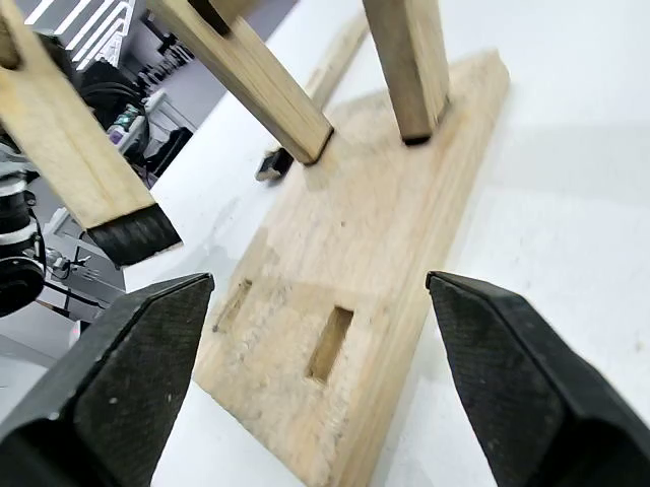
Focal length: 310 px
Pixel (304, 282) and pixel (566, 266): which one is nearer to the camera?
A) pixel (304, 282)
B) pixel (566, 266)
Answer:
B) pixel (566, 266)
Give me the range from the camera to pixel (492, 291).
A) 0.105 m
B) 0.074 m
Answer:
B) 0.074 m
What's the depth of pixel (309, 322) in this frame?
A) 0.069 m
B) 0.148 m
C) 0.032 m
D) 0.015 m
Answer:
B) 0.148 m
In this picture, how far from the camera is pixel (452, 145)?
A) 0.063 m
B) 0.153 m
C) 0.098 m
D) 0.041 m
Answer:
B) 0.153 m
